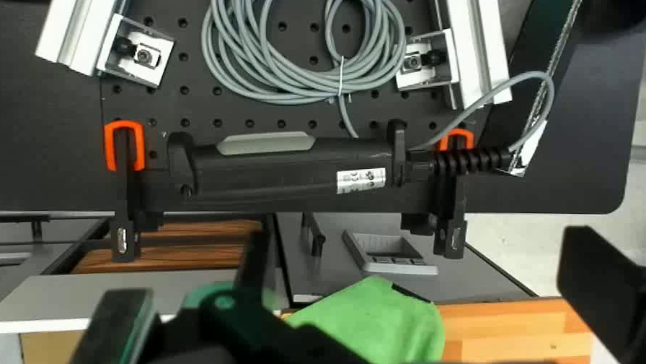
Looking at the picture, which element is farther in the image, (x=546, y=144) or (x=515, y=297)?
(x=515, y=297)

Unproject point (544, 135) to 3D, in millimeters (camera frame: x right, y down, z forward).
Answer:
(237, -50, 562)

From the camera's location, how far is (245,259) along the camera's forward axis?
13.6 cm

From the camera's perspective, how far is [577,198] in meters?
0.583

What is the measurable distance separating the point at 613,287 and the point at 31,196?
51.6cm

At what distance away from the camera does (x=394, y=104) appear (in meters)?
0.520

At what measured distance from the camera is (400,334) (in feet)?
1.917

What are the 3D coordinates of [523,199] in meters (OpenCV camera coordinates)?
(0.219, 0.019, 0.576)

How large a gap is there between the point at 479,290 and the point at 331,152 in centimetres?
36.0

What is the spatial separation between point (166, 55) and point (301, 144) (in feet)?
0.474

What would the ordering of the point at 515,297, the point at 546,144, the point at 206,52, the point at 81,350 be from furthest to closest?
the point at 515,297, the point at 546,144, the point at 206,52, the point at 81,350

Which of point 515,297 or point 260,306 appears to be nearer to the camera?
point 260,306

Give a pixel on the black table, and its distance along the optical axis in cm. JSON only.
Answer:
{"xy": [5, 131], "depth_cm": 49.4}

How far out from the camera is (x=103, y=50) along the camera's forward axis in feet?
1.490

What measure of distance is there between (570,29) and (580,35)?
0.013 meters

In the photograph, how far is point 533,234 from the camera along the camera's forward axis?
1.384 m

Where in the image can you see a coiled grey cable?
(293, 84)

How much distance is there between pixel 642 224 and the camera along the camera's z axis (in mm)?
1436

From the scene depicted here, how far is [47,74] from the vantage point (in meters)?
0.487
